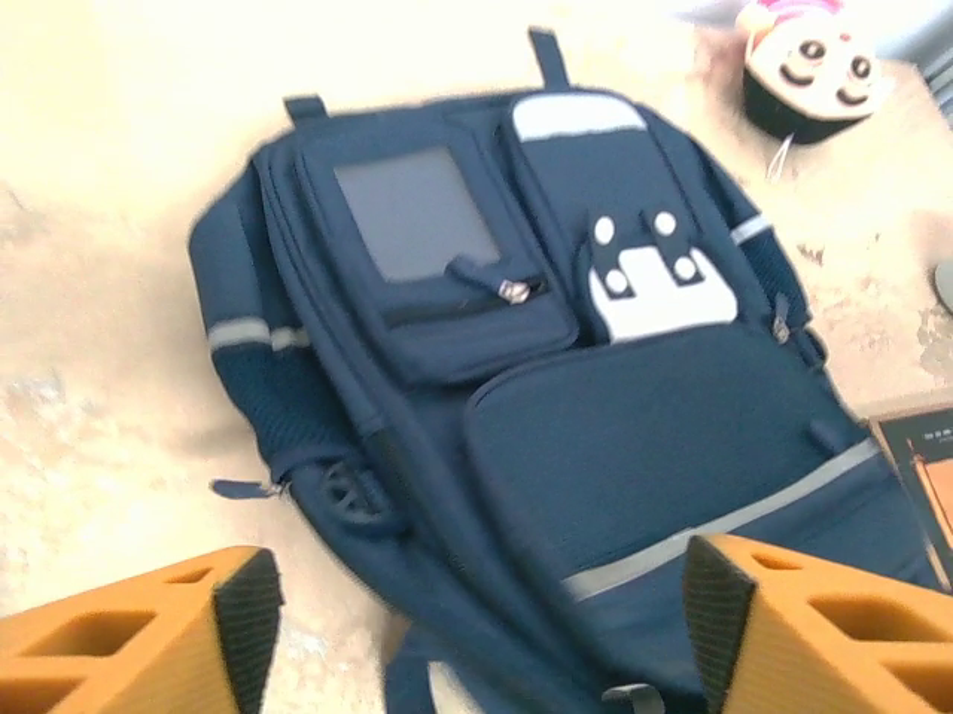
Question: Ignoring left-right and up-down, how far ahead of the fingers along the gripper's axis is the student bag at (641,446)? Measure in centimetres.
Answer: 17.0 cm.

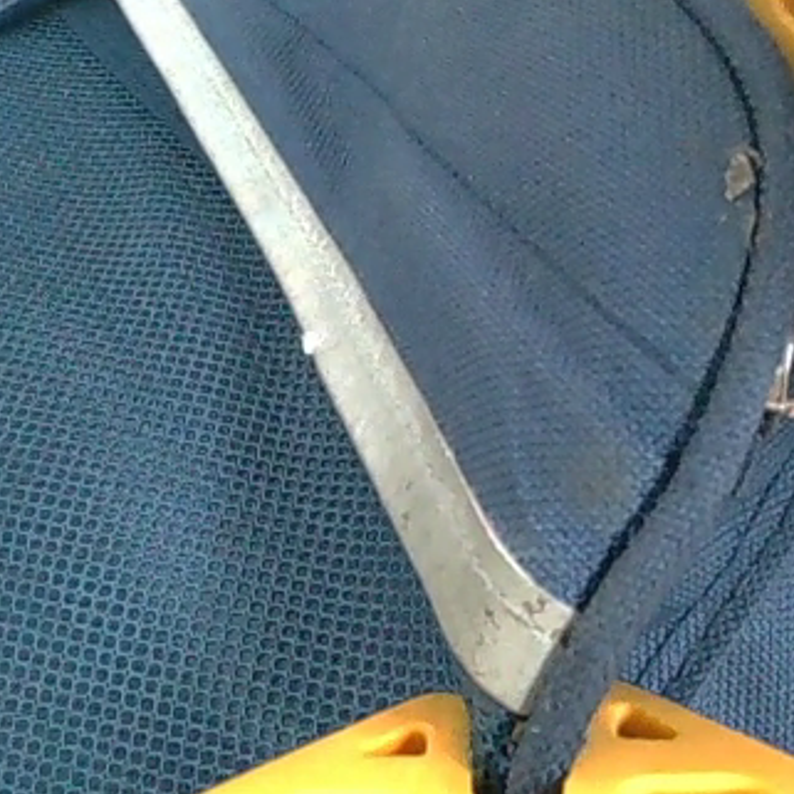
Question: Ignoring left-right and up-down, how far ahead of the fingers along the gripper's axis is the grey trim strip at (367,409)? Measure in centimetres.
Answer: 1.8 cm.

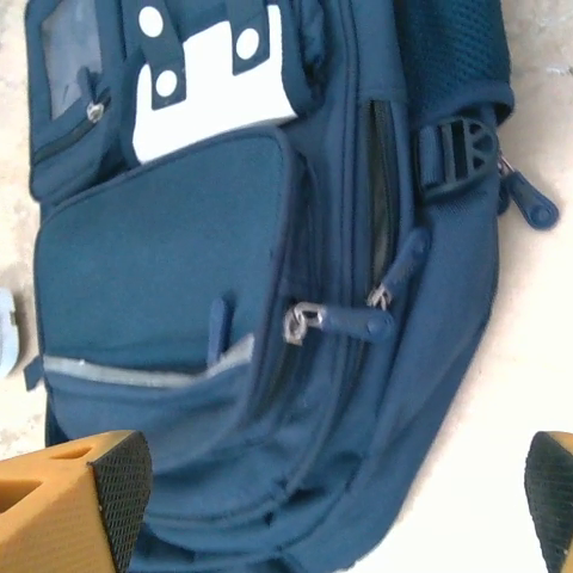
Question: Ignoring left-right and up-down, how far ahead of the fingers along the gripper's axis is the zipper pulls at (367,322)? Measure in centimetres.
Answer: 8.5 cm.

